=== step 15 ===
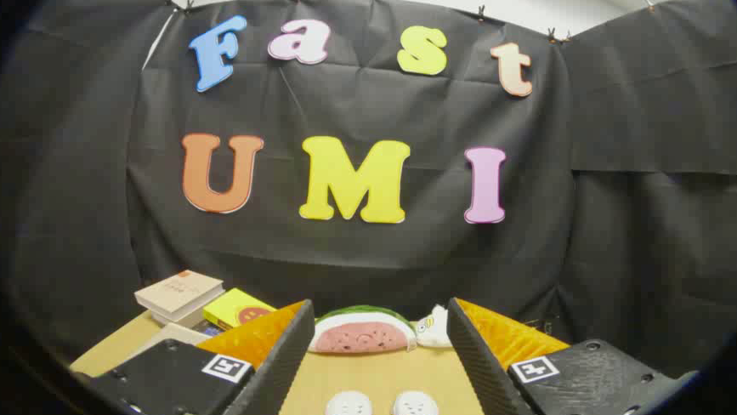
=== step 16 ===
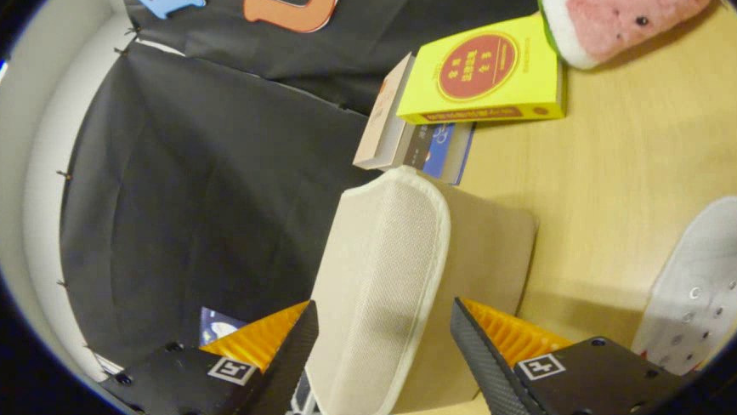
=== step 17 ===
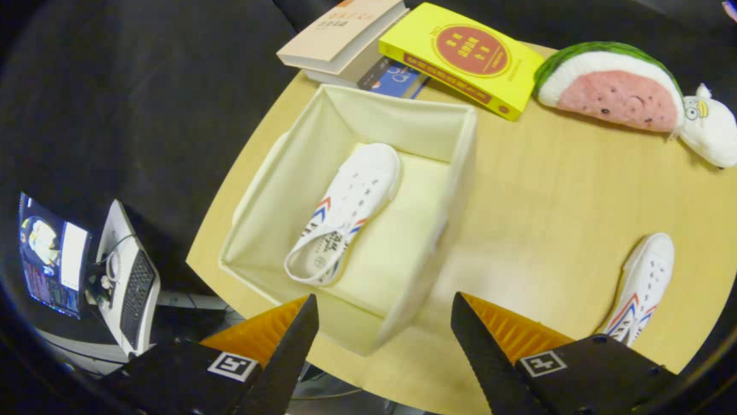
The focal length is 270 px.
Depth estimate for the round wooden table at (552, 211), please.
32.2cm.
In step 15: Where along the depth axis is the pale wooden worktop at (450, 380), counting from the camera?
49.6cm.
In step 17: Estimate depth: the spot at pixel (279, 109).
57.5cm.
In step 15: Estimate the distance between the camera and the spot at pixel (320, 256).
87.8cm.
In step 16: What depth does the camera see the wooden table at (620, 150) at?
16.7cm.
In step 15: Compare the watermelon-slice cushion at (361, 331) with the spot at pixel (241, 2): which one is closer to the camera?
The watermelon-slice cushion at (361, 331).
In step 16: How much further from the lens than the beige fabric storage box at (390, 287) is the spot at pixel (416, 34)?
34.2cm.
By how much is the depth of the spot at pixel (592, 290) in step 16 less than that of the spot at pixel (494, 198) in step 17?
19.2cm.
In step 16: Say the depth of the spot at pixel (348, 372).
16.2cm.
